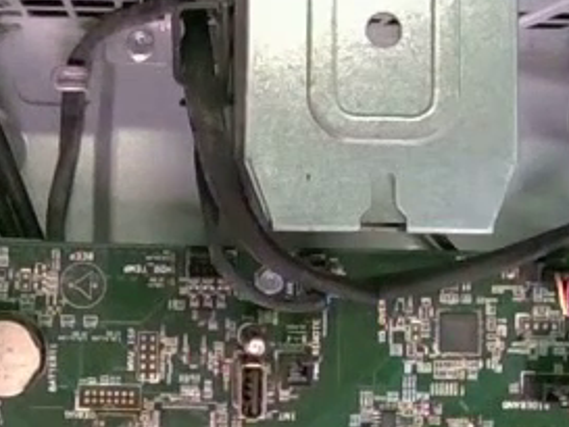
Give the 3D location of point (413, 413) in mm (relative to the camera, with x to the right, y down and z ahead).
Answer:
(34, 54, 237)

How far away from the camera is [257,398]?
21.8 centimetres

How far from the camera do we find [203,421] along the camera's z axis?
228 mm

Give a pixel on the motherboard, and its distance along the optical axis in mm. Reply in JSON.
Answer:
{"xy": [488, 423], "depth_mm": 241}

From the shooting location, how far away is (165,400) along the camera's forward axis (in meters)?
0.226

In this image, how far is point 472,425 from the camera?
0.240m

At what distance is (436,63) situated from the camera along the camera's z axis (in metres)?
0.150

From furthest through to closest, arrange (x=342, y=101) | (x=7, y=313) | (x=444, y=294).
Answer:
(x=444, y=294)
(x=7, y=313)
(x=342, y=101)

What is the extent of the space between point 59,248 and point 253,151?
0.096 m

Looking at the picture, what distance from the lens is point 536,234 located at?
0.234 meters

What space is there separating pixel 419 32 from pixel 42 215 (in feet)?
0.428

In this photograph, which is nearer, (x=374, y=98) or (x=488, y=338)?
(x=374, y=98)

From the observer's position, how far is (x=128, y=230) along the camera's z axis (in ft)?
0.776

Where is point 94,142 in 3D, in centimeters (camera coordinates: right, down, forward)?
(-5.5, -2.0, 23.5)

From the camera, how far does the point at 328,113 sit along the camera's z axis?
0.147 meters

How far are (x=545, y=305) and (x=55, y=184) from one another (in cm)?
14.0

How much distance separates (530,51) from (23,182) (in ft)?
0.505

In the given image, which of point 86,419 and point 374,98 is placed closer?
point 374,98
